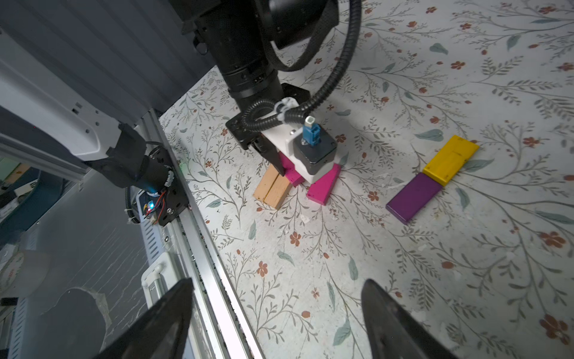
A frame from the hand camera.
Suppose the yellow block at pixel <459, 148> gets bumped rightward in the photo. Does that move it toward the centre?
no
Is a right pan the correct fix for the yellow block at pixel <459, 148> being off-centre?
yes
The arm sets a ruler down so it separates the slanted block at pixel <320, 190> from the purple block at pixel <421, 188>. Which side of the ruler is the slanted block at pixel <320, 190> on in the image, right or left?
left
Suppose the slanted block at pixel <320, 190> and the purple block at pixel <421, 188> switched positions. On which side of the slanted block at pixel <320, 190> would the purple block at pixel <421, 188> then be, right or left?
left
